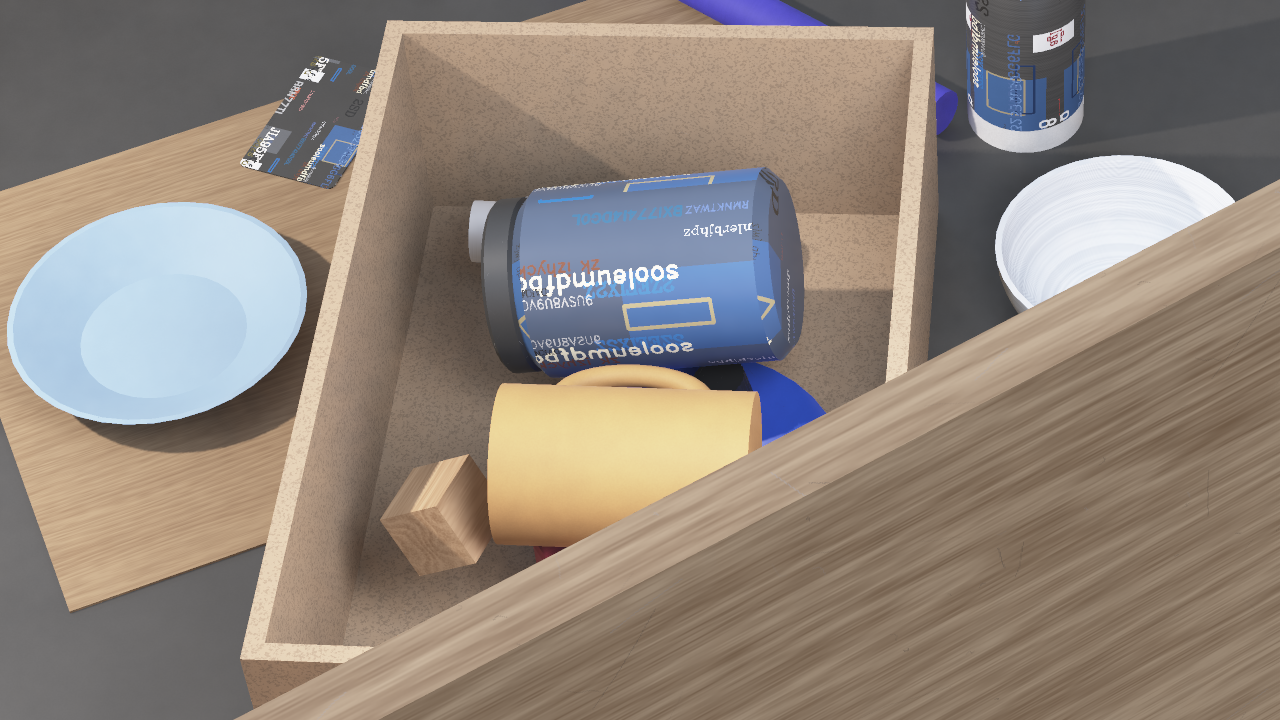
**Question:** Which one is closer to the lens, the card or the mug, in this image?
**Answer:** mug

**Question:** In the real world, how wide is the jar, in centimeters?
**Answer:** 8

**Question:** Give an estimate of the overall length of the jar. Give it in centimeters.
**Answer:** 15

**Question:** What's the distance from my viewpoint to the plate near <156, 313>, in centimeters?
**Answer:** 169

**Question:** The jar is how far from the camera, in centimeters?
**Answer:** 154

